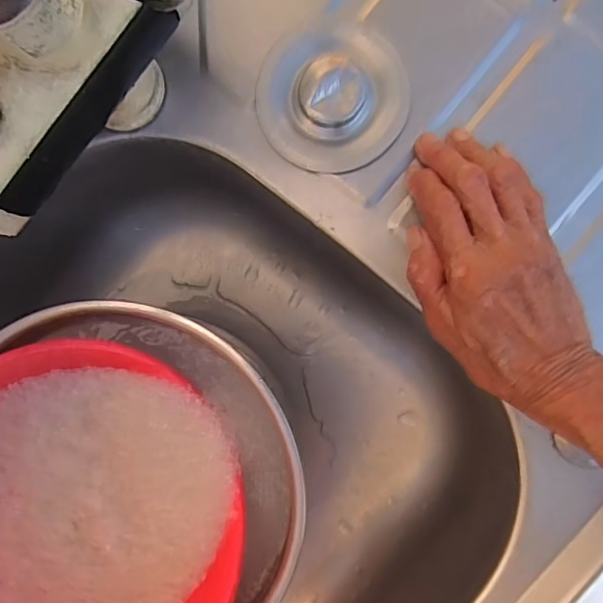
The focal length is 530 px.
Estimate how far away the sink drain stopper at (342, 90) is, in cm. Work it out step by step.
Edge pixels: (255, 99), (410, 99)
True size ≈ 8.6 cm
Size in pixels = 410 - 255 = 155 px
Depth = focal length · true size / size in pixels = 530 · 8.6 / 155 = 29.4 cm
